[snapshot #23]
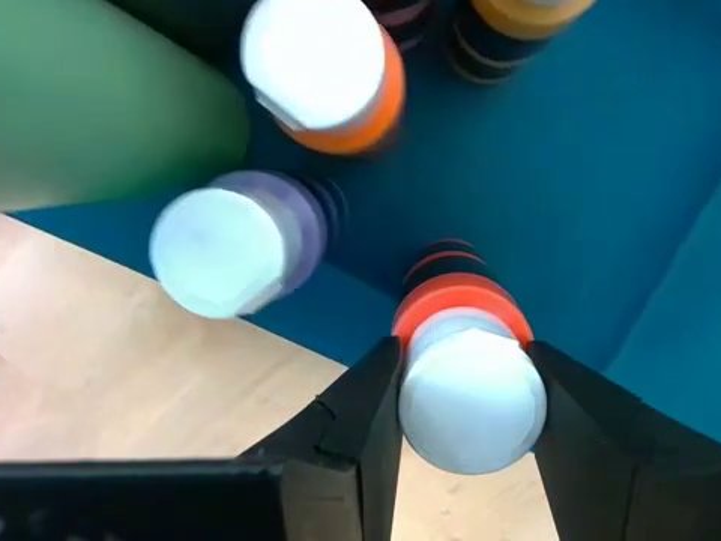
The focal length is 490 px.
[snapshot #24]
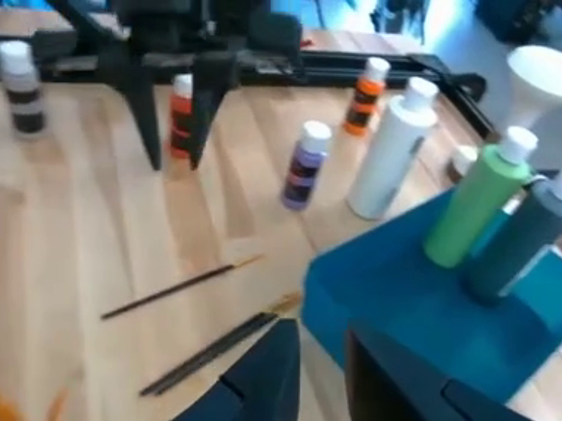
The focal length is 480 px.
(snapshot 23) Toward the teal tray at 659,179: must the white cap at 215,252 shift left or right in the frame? right
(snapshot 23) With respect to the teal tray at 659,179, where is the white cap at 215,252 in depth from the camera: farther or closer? closer
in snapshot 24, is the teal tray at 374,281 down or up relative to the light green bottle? down
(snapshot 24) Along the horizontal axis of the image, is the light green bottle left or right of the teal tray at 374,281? right
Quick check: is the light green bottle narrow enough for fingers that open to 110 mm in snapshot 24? Yes.
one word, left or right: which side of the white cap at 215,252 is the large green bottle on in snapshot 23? left
